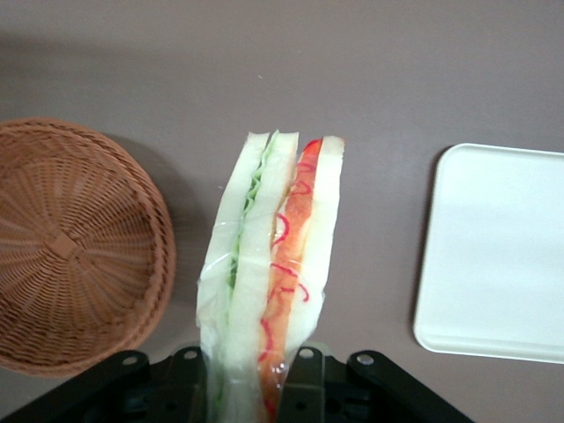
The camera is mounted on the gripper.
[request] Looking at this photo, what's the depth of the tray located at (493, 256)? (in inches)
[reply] It's roughly 17.0 in from the lens.
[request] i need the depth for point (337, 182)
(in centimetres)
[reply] Somewhere near 14.7 cm.
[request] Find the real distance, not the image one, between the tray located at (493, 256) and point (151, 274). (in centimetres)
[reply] About 43.0 cm apart.
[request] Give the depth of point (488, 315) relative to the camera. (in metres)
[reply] Its depth is about 0.440 m.
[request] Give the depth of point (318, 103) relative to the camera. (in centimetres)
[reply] 41.5 cm.
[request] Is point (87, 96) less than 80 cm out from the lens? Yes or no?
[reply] yes
